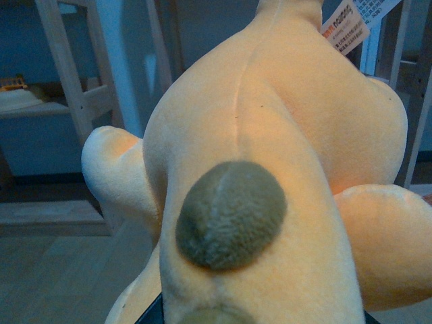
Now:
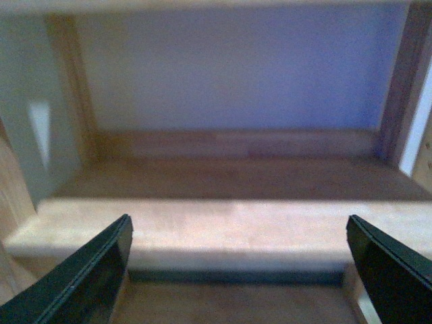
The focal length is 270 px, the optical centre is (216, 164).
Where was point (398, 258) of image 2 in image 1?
on the gripper
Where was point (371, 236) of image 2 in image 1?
on the gripper
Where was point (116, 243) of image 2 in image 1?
on the gripper
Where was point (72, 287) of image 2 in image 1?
on the gripper
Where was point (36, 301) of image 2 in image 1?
on the gripper
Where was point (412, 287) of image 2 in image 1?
on the gripper
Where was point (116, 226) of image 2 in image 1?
on the gripper
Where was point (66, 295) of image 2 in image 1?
on the gripper
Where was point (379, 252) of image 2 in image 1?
on the gripper
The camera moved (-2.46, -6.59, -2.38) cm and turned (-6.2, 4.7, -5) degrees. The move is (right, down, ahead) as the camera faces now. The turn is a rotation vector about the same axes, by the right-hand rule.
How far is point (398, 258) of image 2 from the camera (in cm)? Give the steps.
In image 1: it moves with the camera, so can't triangulate
Depth: about 7.5 cm
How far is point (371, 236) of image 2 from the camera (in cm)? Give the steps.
In image 1: it moves with the camera, so can't triangulate
Depth: about 8.5 cm
